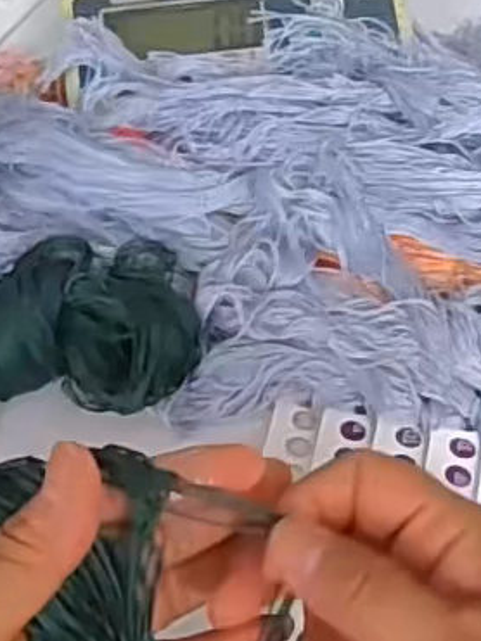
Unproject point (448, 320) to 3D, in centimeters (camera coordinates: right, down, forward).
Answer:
(9.8, 0.0, 45.9)

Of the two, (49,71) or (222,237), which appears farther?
(49,71)

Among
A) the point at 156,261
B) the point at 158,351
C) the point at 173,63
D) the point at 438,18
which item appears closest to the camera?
the point at 158,351

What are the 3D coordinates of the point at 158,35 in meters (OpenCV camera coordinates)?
(-0.048, -0.166, 0.558)

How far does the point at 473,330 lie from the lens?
0.457m

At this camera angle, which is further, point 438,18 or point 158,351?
point 438,18

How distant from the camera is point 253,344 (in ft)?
1.508

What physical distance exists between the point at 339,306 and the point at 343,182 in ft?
0.216

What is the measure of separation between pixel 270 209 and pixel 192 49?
13.3cm

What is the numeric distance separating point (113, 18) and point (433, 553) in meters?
0.382

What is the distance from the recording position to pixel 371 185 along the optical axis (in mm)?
486

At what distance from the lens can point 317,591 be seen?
274 mm

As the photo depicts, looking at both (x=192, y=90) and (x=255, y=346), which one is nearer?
(x=255, y=346)

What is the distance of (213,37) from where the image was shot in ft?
1.842

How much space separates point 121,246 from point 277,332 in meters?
0.093

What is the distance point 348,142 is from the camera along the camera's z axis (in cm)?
49.3

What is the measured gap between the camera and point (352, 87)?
50.8 cm

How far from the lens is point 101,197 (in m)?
0.506

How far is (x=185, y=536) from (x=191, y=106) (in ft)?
0.923

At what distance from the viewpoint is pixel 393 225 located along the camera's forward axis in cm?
48.0

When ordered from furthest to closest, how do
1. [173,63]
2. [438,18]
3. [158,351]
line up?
[438,18]
[173,63]
[158,351]

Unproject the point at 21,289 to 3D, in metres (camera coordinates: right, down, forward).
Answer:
(-0.098, -0.015, 0.450)

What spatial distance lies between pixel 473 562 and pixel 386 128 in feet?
0.919
